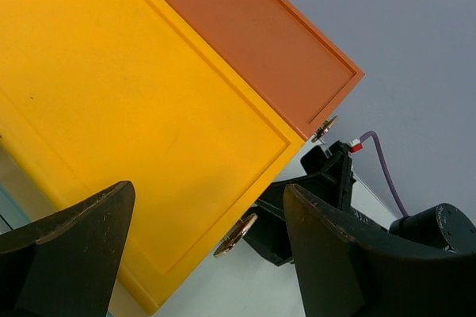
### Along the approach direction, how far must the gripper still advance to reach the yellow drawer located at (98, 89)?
6.6 centimetres

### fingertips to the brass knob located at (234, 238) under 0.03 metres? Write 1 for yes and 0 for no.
0

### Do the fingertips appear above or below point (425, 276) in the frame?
above

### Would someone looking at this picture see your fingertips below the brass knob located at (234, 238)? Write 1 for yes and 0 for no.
0

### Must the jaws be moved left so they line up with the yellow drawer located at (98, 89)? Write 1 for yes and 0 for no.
1

